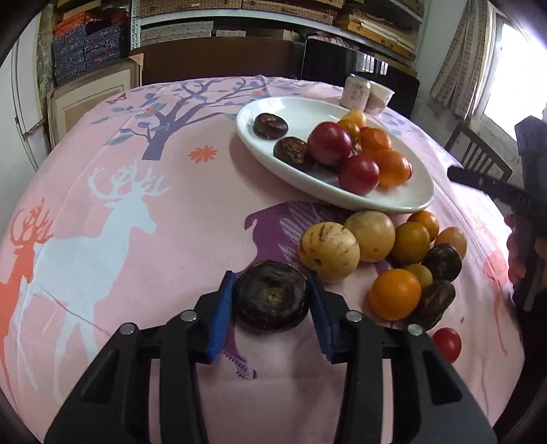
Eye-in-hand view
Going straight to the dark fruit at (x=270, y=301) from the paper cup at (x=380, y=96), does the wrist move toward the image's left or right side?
left
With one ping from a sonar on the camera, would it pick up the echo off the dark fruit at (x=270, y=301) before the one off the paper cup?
yes
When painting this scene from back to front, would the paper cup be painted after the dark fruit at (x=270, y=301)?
no
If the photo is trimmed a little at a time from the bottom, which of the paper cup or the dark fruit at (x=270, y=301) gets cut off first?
the dark fruit
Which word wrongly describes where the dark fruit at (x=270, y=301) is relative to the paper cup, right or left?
right
